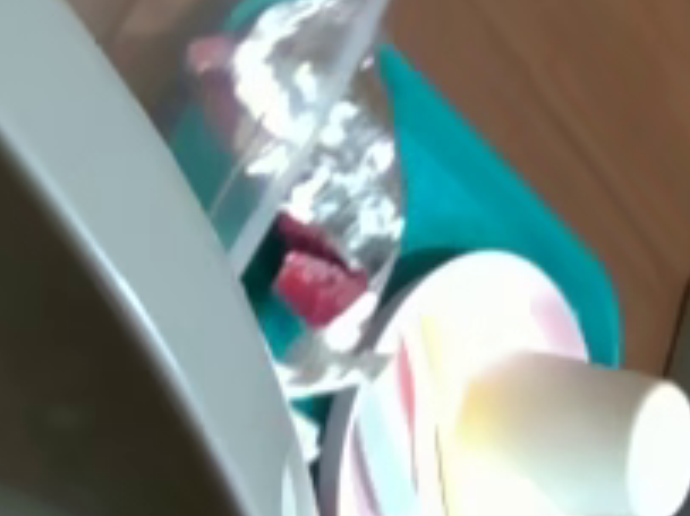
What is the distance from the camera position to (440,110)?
0.46 meters

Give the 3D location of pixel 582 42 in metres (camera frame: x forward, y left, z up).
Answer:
(0.572, -0.123, 0.112)

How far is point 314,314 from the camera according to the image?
0.39 m

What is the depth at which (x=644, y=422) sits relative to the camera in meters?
0.44

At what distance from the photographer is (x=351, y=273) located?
38.5 centimetres

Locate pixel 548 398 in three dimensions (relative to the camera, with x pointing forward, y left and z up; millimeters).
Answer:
(466, -85, -59)

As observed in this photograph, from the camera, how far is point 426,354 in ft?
1.50

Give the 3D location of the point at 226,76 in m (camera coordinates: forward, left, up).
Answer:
(0.319, 0.035, 0.053)

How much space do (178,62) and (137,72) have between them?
19mm

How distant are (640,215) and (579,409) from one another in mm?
198

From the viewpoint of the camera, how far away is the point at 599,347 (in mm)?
565

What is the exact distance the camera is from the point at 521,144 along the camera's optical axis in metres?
0.53

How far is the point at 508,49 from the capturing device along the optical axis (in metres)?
0.52

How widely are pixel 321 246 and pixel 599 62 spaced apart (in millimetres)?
274

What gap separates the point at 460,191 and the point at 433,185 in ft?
0.06

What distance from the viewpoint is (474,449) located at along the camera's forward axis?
0.48 meters
